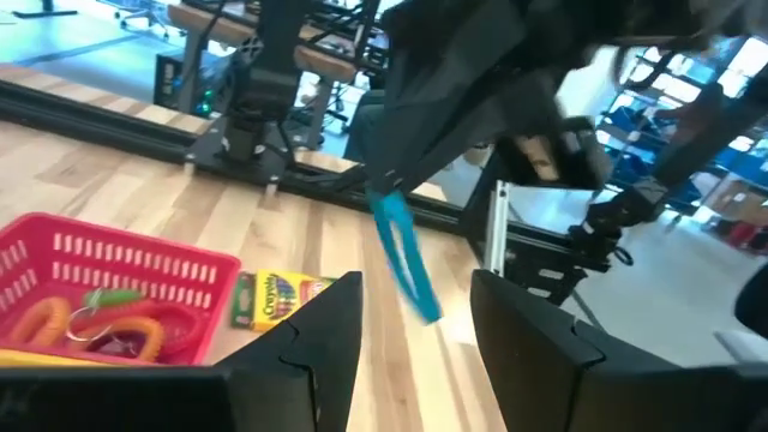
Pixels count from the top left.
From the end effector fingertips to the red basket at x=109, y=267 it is 0.297 m.
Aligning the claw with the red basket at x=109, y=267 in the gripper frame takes 0.227 m to the left and 0.082 m down.
